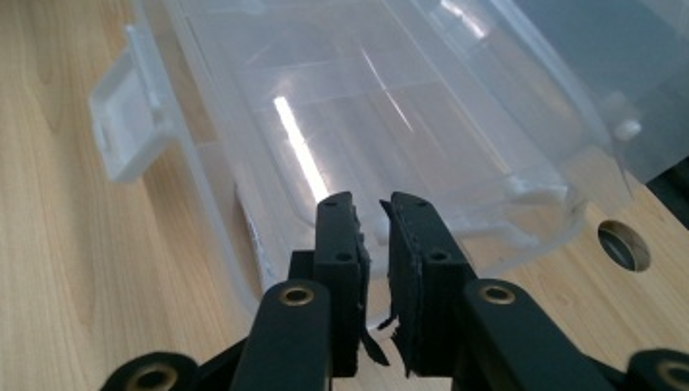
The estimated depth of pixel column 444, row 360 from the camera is 0.078 meters.
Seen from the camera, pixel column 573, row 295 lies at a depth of 0.318 meters.
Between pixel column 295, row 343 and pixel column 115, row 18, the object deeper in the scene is pixel column 115, row 18.
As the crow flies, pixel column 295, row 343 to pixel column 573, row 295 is 0.320 meters.
